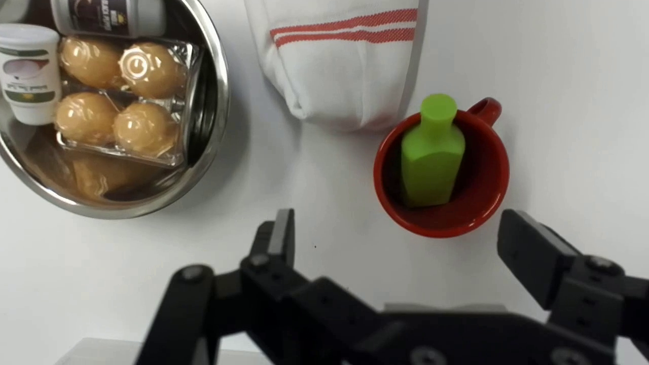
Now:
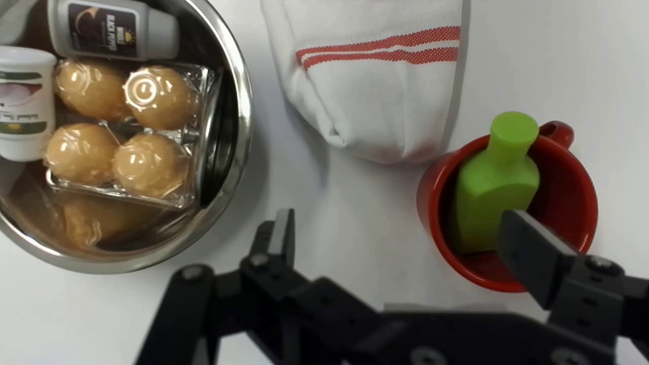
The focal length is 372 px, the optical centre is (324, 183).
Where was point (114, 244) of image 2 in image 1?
[119, 194]
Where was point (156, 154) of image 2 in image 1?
[150, 121]
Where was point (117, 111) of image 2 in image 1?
[115, 81]
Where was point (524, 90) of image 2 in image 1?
[472, 66]
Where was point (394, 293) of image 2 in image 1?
[355, 240]
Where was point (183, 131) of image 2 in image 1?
[172, 100]
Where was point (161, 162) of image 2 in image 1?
[154, 128]
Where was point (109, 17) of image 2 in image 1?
[103, 2]
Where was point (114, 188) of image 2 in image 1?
[116, 148]
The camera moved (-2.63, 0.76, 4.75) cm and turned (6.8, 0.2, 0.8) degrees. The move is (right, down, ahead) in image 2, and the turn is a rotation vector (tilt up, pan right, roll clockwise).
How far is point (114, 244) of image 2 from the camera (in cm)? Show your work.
Same point in image 1: (119, 194)
Lens distortion: small
Corrected for the turn = (119, 194) rotated by (-6.8, -0.2, -0.8) degrees = (115, 242)
Shift in y = 242 - 244 = -2 px, too small to triangulate
Depth by eye ≈ 25.6 cm
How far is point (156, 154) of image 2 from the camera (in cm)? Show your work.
Same point in image 1: (150, 121)
Lens distortion: small
Corrected for the turn = (150, 121) rotated by (-6.8, -0.2, -0.8) degrees = (150, 168)
Shift in y = 168 - 154 = 14 px
Pixels from centre = 168 - 183 = -15 px
Depth = (focal length × move down - pixels from centre × move ahead) / shift = (372 × 0.76 - (-15) × 4.75) / 14 = (282.72 - (-71.25)) / 14 = 353.97 / 14 = 25.3 cm
